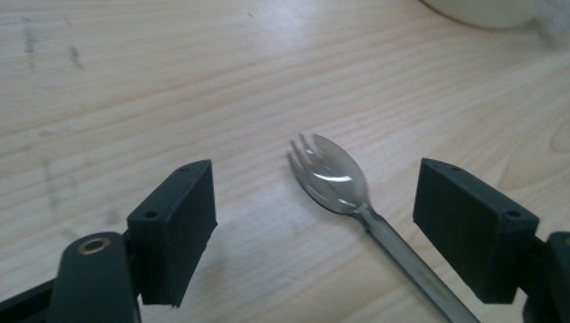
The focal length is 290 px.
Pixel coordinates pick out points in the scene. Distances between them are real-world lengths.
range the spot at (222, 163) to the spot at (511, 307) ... 14.6 cm.
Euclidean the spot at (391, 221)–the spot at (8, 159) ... 18.6 cm.
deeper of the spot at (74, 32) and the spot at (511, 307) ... The spot at (74, 32).
